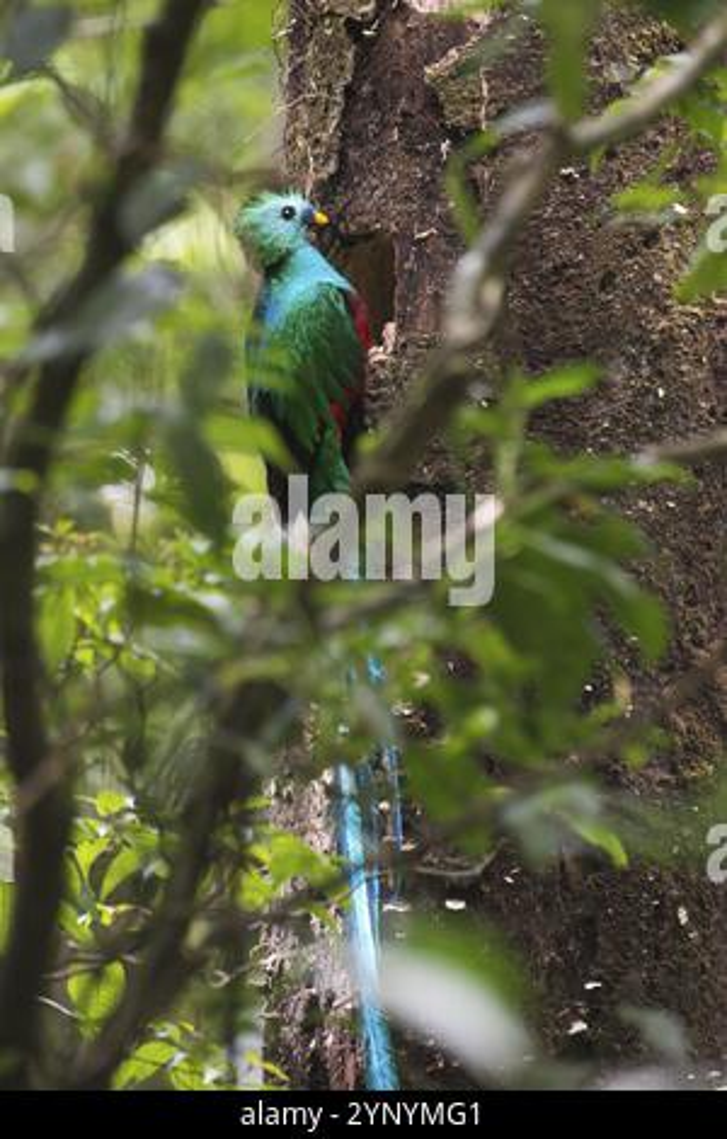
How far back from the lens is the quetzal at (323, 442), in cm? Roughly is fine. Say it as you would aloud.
Two hundred sixty-eight centimetres.
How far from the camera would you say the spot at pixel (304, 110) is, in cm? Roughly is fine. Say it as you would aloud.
Two hundred sixty-five centimetres.
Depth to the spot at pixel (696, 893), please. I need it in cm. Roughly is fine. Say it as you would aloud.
Two hundred twenty-six centimetres.
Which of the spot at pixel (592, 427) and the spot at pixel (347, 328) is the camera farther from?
The spot at pixel (347, 328).
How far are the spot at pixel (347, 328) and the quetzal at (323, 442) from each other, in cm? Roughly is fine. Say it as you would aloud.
Twelve centimetres.
